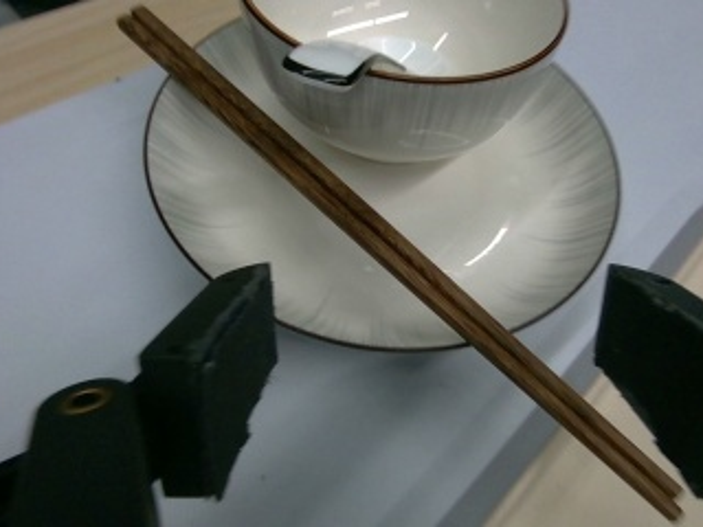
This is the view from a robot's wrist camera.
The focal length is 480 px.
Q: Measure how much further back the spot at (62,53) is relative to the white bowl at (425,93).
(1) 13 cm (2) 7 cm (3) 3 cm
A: (1)
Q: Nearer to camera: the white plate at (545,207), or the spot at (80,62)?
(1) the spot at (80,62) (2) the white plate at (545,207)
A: (2)
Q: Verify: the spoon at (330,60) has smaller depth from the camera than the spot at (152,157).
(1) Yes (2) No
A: (1)
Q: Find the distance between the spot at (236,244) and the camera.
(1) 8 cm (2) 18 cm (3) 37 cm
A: (2)
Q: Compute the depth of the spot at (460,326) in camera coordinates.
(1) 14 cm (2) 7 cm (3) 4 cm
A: (1)
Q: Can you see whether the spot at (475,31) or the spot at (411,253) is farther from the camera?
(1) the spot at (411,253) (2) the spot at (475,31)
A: (2)
